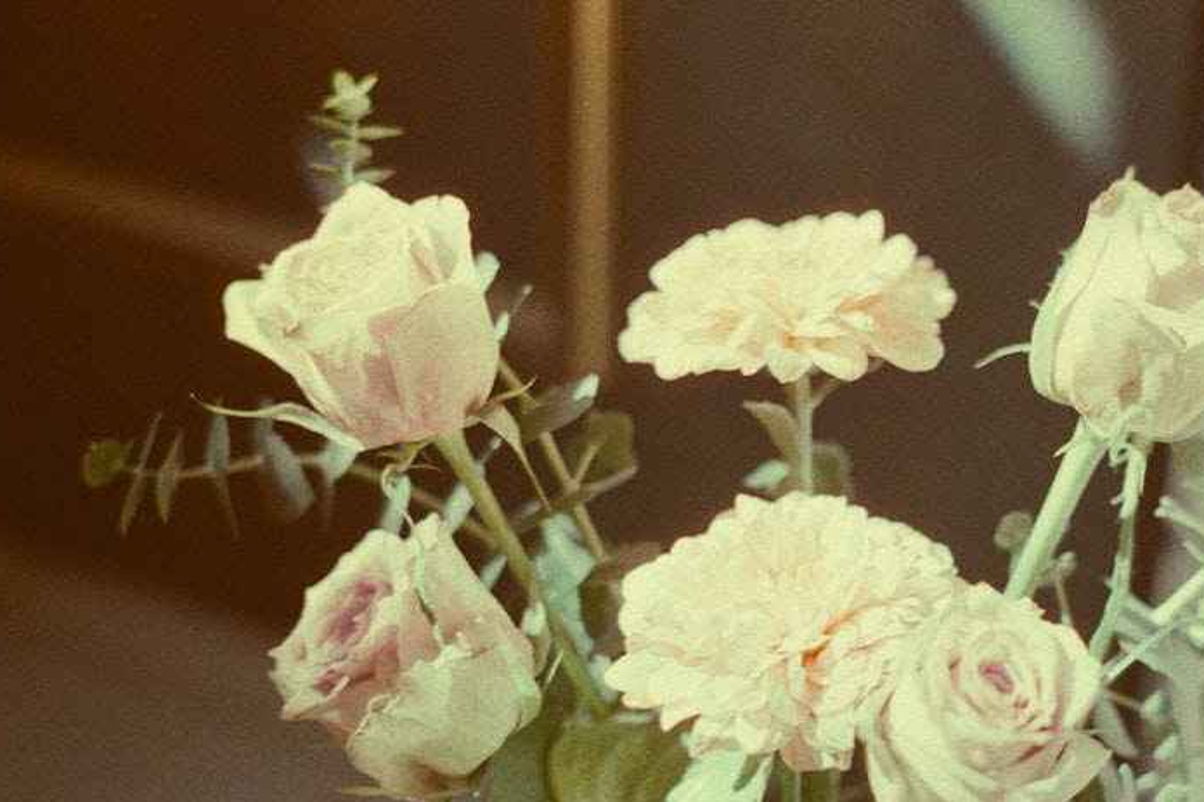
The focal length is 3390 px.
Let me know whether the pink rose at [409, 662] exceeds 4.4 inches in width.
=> no
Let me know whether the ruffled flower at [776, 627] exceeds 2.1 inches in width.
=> yes
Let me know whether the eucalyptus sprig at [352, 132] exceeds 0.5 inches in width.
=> yes
